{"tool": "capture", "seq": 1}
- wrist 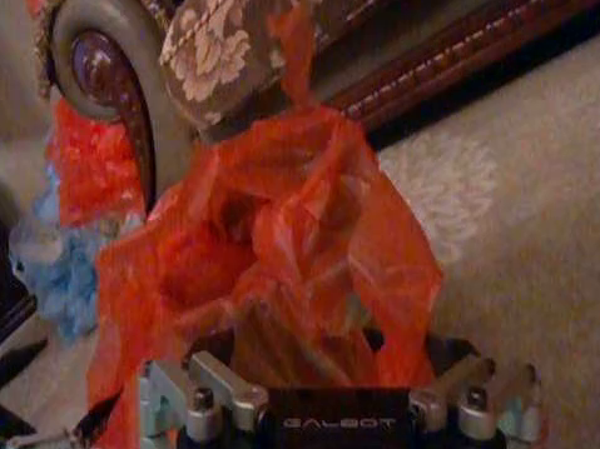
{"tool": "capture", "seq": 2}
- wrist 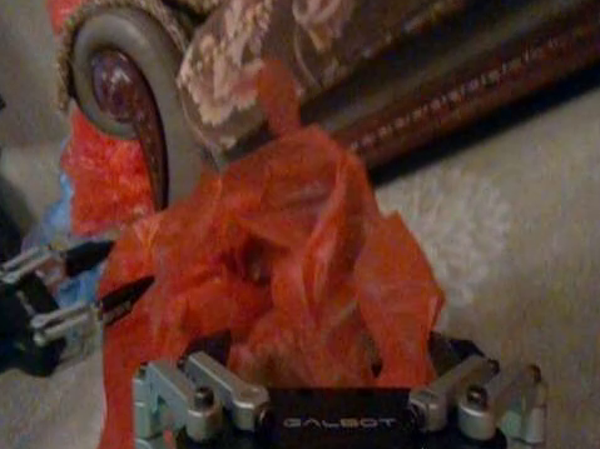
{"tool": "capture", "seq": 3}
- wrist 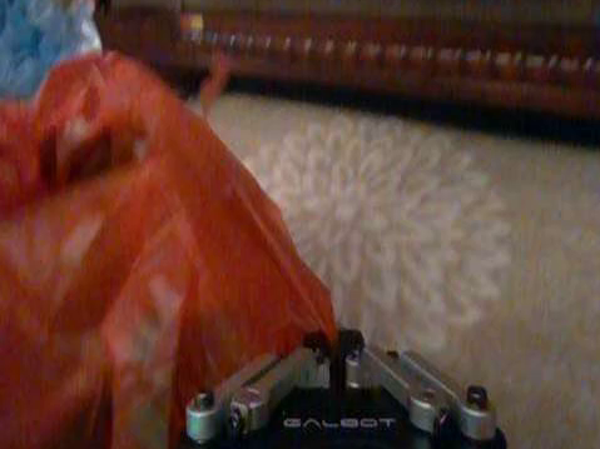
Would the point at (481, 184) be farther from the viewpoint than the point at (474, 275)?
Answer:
yes
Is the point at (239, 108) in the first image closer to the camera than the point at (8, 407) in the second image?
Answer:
yes
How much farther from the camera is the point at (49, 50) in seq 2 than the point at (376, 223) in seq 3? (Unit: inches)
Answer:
63.9
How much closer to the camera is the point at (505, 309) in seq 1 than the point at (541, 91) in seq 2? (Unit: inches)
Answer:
16.3
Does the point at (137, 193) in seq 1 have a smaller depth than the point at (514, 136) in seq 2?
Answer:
no
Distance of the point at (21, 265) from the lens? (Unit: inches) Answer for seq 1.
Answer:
51.7
